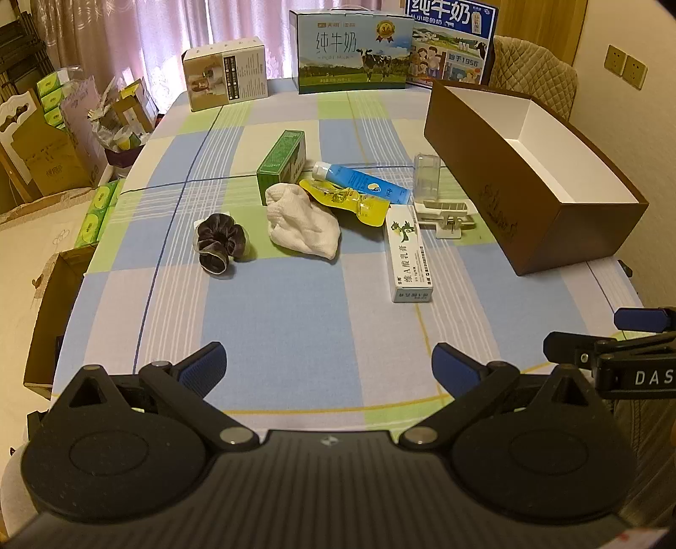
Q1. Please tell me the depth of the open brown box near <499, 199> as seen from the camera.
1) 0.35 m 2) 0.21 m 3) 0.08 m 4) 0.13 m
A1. 1) 0.35 m

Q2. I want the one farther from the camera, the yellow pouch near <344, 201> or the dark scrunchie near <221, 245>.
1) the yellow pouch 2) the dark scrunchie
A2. 1) the yellow pouch

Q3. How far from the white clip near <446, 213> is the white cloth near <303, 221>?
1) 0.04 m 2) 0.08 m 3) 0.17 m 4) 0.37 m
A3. 3) 0.17 m

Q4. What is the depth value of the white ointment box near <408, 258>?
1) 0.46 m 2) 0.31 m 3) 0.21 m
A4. 2) 0.31 m

